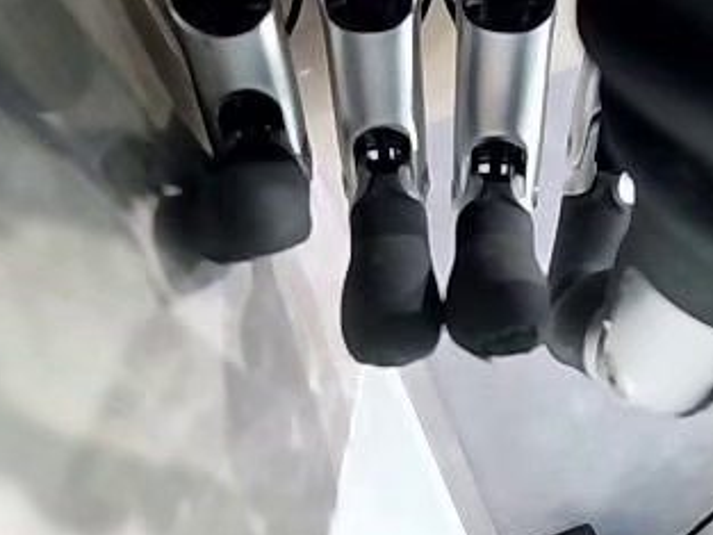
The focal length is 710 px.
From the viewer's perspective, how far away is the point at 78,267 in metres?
0.094

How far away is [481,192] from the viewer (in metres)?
0.138

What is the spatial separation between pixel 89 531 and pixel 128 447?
0.039 ft

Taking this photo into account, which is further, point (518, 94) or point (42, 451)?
point (518, 94)

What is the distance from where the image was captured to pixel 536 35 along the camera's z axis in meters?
0.118

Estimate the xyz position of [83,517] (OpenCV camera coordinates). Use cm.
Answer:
(-3.0, 2.8, 8.5)

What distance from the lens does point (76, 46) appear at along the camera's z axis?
102mm

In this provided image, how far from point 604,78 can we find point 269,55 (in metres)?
0.063

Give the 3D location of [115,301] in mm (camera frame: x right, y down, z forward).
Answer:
(-32, 5, 99)

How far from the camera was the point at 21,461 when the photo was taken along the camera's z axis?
0.079 metres

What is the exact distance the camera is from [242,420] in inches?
5.05

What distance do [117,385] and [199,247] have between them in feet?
0.109

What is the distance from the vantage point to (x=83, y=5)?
0.106 meters

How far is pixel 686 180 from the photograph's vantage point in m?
0.066

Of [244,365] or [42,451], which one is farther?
[244,365]

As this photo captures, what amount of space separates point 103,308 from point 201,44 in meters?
0.043

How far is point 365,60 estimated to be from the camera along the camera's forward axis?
123mm

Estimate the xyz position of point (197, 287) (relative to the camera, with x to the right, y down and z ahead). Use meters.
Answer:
(-0.026, 0.003, 0.122)

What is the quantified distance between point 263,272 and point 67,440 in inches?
2.83

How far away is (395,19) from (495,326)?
5.6 cm

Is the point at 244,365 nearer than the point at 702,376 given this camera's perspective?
No
